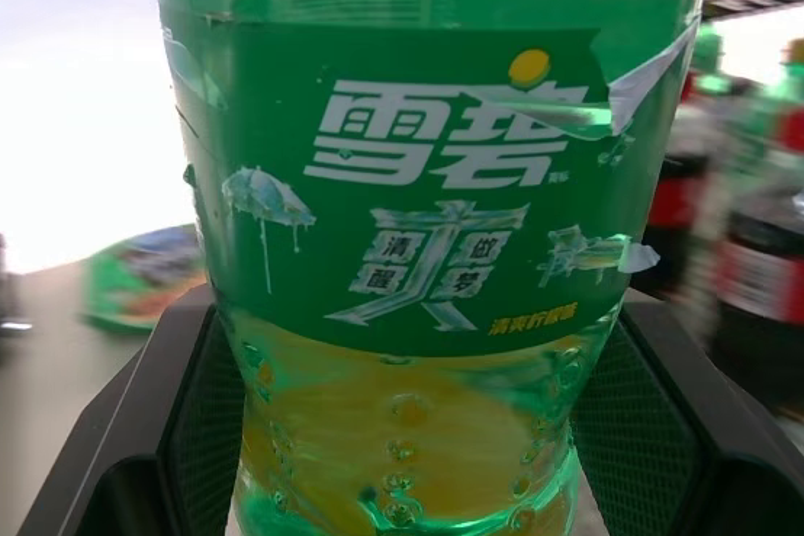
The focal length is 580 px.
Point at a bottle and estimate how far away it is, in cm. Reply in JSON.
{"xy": [408, 379], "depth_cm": 6.5}
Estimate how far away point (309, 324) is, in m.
0.063
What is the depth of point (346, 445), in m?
0.071
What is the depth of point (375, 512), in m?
0.075
